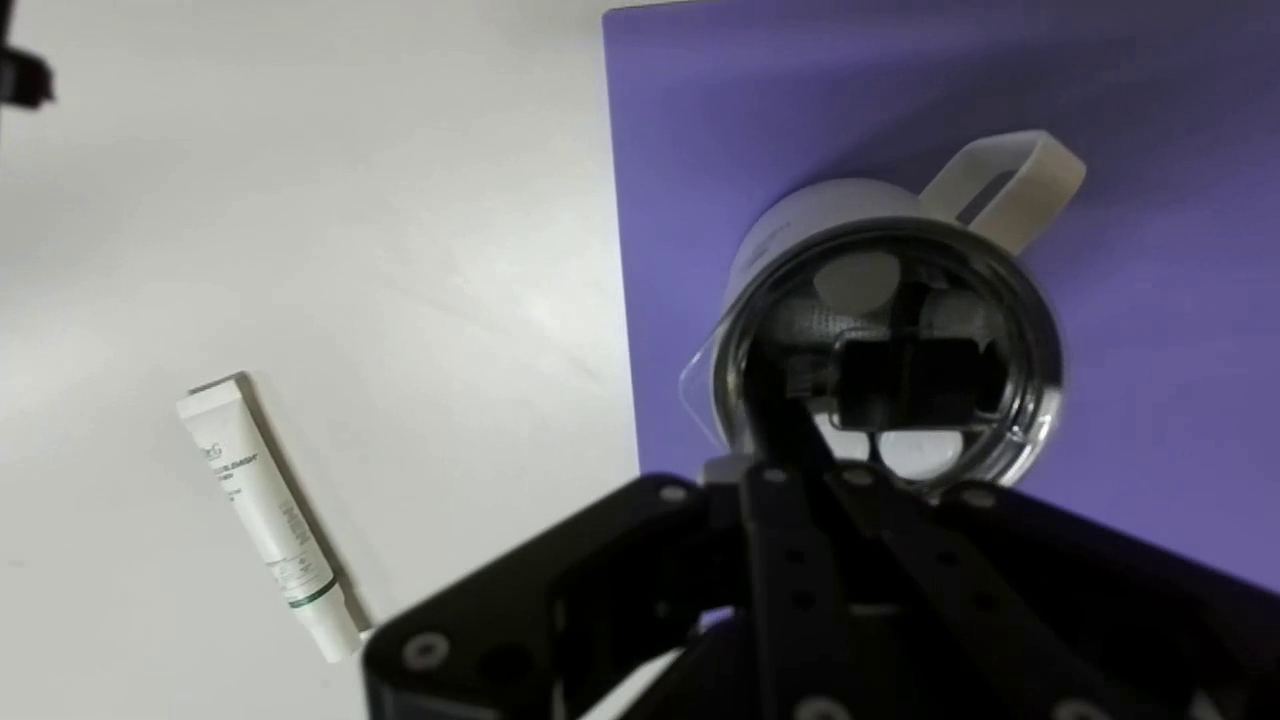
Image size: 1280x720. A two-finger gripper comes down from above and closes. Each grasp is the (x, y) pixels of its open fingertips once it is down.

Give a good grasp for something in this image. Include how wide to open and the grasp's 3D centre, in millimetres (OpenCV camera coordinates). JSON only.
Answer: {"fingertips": [[233, 542], [359, 531]], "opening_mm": 69, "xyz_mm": [-167, 83, 351]}

